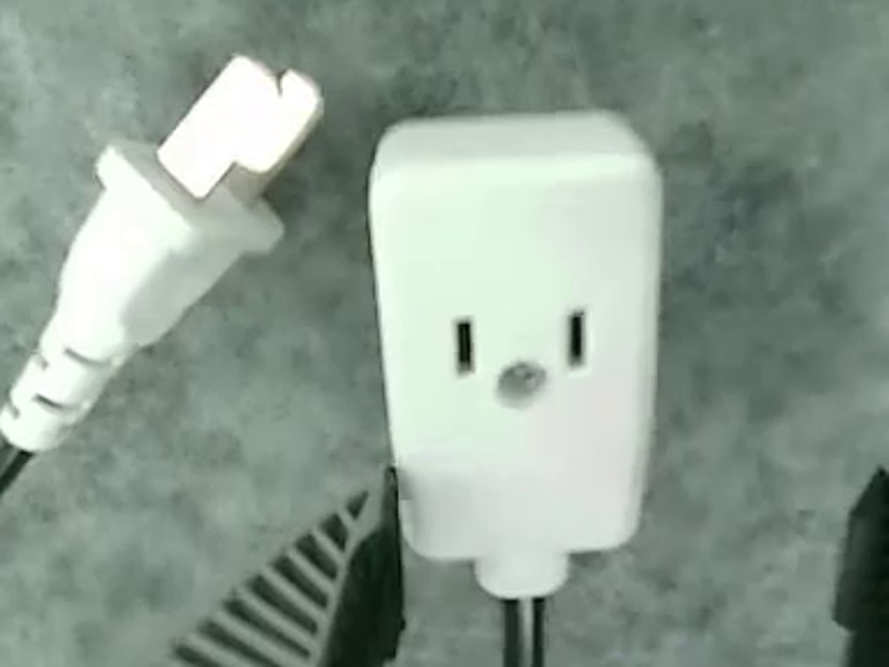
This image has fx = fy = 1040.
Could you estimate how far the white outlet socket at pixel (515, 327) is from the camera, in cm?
10.5 cm
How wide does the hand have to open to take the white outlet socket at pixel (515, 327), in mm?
28 mm
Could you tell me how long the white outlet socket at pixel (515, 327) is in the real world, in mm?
53 mm
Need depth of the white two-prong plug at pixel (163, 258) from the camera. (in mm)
115 mm
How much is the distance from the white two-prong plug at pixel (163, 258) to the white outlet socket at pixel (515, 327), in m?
0.041 m
